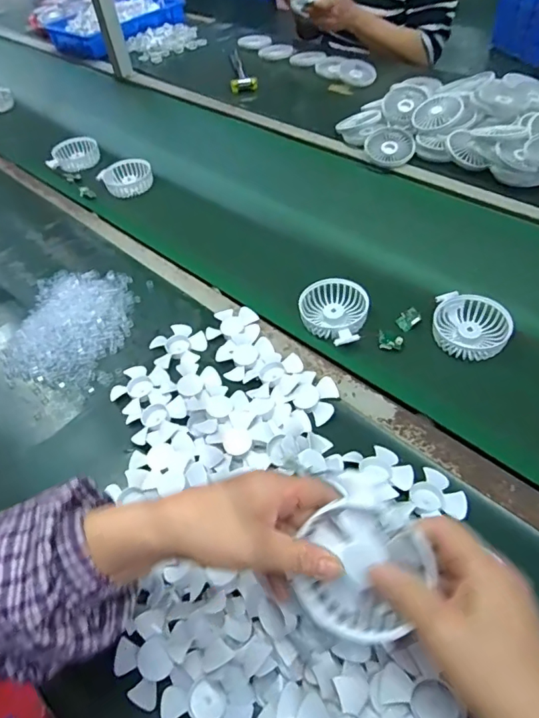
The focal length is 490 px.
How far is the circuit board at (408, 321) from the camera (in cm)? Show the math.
Endpoints: (398, 328), (418, 311)
Real span ≈ 3.3 cm
Span in pixels = √((418 − 398)² + (328 − 311)²) = 26 px
Depth = focal length × real span / span in pixels = 490 × 3.3 / 26 = 62.2 cm
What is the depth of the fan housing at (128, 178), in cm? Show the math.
Endpoints: (96, 178), (153, 178)
Real span ≈ 10.7 cm
Span in pixels = 153 − 96 = 57 px
Depth = focal length × real span / span in pixels = 490 × 10.7 / 57 = 92.0 cm
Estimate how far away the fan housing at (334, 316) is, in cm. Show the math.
Endpoints: (297, 307), (369, 307)
Real span ≈ 9.4 cm
Span in pixels = 369 − 297 = 72 px
Depth = focal length × real span / span in pixels = 490 × 9.4 / 72 = 64.0 cm
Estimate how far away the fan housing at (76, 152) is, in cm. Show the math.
Endpoints: (45, 163), (99, 148)
Real span ≈ 11.4 cm
Span in pixels = √((99 − 45)² + (163 − 148)²) = 56 px
Depth = focal length × real span / span in pixels = 490 × 11.4 / 56 = 99.8 cm
